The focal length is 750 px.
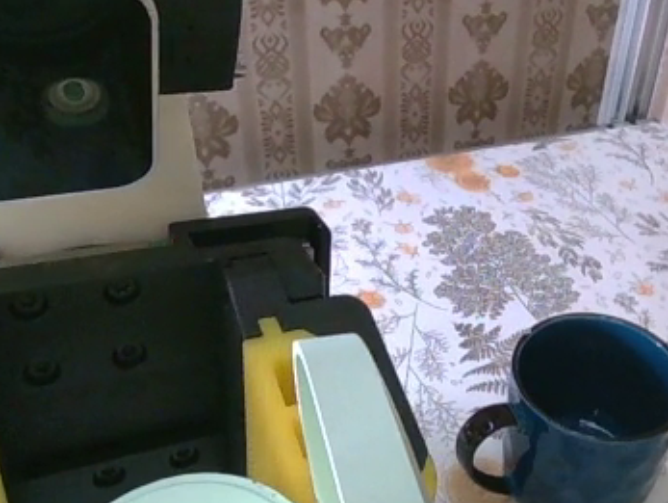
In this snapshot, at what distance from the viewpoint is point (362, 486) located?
0.076 m

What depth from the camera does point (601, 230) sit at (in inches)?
23.95

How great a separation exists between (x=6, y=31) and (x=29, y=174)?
2.5cm

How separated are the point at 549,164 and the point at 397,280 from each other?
0.756 feet

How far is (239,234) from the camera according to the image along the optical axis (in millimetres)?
168

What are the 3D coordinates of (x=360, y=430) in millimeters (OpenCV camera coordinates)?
(3, 20, 82)

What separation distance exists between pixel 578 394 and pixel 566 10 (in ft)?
1.589

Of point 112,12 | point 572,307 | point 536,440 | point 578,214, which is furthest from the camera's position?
point 578,214

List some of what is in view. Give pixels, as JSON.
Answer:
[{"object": "blue mug", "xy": [590, 423]}]

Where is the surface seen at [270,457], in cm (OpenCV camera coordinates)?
(-1.0, 3.4, 12.6)

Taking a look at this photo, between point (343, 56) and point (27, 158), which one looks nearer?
point (27, 158)

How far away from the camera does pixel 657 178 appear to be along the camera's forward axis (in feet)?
2.207

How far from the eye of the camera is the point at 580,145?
724mm

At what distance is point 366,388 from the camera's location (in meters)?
0.087

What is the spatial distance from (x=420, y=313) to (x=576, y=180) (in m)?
0.240

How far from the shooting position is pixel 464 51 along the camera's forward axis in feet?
2.476

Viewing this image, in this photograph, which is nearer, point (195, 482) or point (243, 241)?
point (195, 482)

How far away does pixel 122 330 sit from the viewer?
15.3cm
